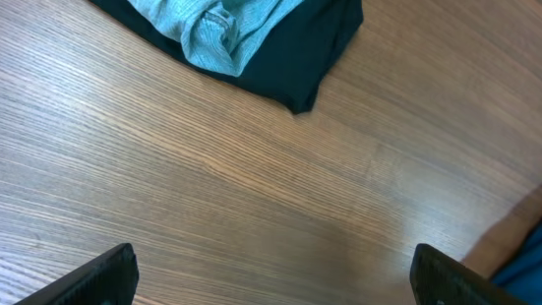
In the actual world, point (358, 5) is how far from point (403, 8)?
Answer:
7.9 cm
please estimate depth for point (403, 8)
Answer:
35.5 cm
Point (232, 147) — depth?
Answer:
30.1 cm
